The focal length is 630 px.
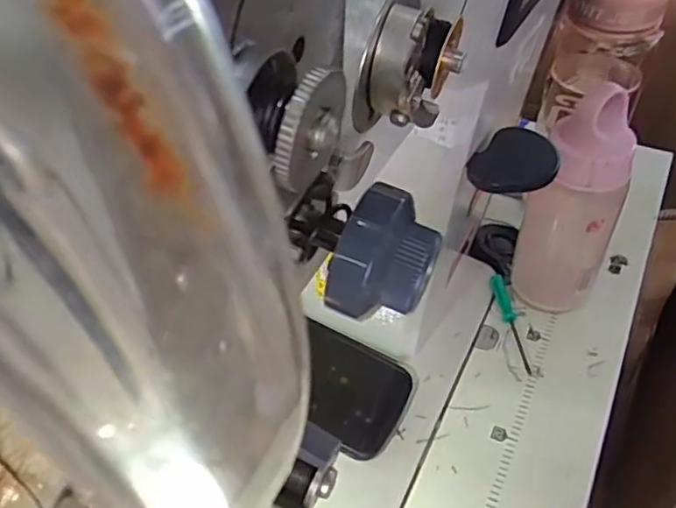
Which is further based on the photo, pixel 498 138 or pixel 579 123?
pixel 579 123

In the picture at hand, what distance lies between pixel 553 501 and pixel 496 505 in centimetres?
3.9

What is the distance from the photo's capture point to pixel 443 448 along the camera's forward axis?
462 millimetres

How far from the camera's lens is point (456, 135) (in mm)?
333

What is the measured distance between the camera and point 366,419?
458mm

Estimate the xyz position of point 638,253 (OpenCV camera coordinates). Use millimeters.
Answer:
(278, 0, 579)

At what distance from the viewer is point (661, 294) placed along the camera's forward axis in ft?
2.56

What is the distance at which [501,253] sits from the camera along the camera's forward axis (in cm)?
58.4

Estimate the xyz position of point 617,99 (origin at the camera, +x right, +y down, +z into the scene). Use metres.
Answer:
(0.187, -0.103, 0.419)

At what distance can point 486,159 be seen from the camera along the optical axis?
0.36 metres

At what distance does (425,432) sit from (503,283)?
0.16 meters

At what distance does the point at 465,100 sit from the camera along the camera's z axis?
320 millimetres

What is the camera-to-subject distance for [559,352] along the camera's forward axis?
1.678ft

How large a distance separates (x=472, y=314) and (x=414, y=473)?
0.15 m

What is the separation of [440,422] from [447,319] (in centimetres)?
9.8

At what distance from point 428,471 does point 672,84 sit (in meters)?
0.92

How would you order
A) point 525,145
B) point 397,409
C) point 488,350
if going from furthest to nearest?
point 488,350, point 397,409, point 525,145

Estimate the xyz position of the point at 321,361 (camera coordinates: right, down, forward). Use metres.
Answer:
(-0.013, 0.084, 0.490)

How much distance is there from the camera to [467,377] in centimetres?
50.1

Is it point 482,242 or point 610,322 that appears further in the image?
point 482,242

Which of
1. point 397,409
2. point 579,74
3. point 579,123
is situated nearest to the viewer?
point 579,123

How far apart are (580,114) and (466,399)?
0.742 feet

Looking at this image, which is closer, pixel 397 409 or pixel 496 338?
pixel 397 409
